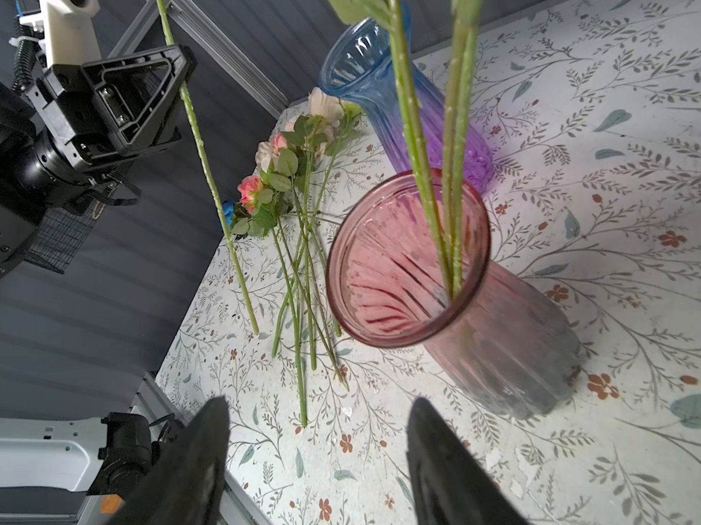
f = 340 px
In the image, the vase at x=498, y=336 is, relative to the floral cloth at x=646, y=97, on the left.
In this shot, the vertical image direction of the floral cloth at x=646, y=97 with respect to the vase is up.
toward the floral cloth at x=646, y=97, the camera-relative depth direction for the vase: farther
